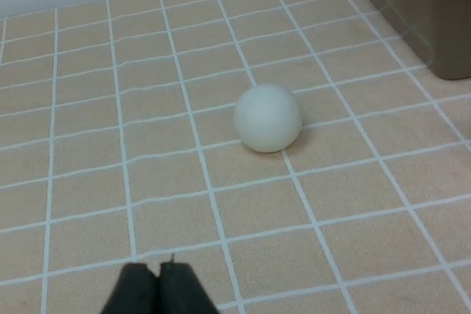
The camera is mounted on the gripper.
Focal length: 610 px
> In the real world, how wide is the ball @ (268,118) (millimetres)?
38 millimetres
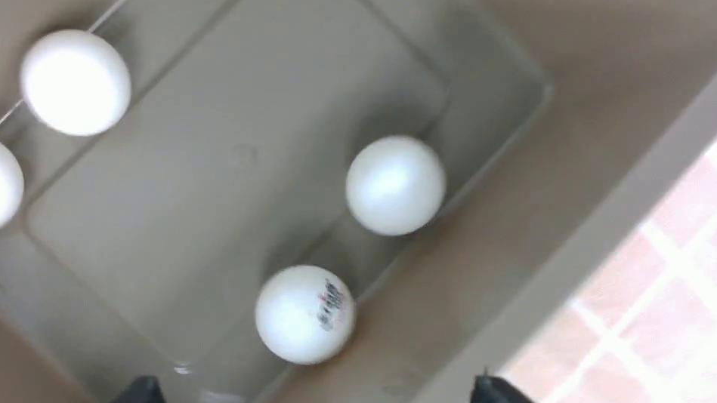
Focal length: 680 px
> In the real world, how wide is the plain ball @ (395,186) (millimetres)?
40 millimetres
